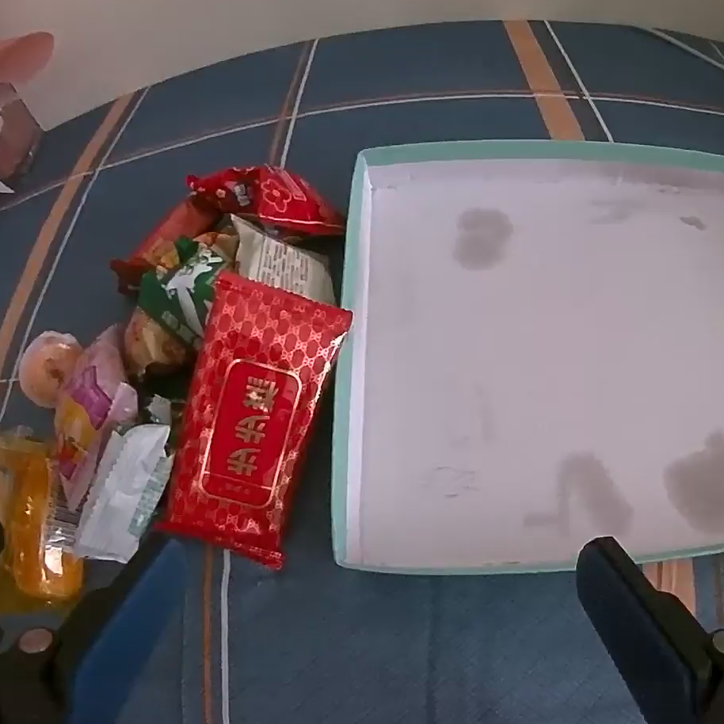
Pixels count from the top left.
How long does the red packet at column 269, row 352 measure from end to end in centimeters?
Somewhere around 11.3 cm.
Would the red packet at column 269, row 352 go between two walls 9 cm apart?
Yes
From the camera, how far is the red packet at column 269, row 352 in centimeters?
The red packet at column 269, row 352 sits about 19.7 cm away.
